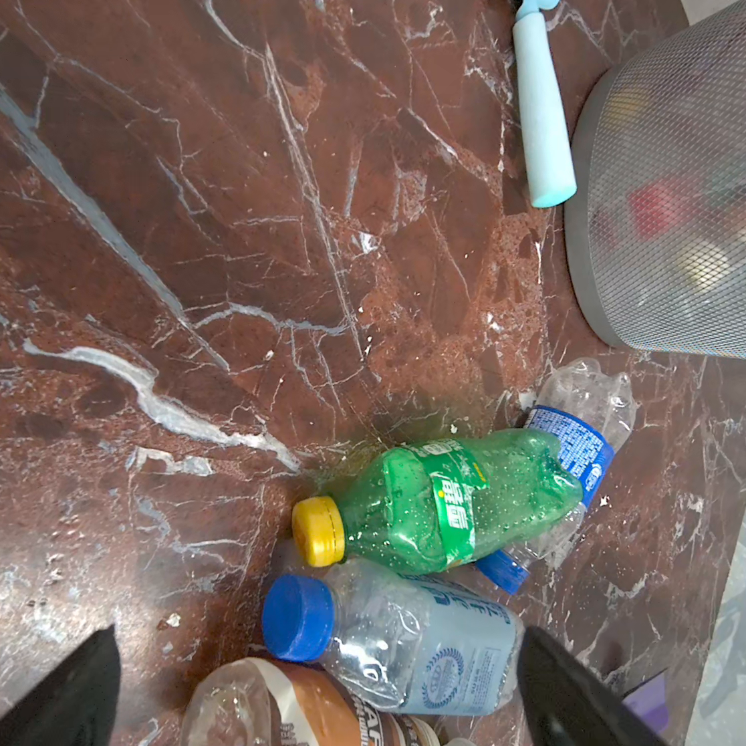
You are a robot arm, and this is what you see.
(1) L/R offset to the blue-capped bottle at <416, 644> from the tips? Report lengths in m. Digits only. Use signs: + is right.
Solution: +0.047
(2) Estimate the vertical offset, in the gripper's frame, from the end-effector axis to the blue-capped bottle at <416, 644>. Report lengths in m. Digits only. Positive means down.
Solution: +0.100
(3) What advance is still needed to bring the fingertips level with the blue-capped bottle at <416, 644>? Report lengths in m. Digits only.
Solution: 0.076
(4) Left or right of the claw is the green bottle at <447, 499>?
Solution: right
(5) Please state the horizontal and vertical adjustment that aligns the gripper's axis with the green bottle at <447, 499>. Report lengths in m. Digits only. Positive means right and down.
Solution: +0.064, +0.049
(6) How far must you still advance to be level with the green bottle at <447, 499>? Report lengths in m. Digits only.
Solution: 0.110
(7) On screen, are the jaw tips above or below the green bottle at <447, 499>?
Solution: below
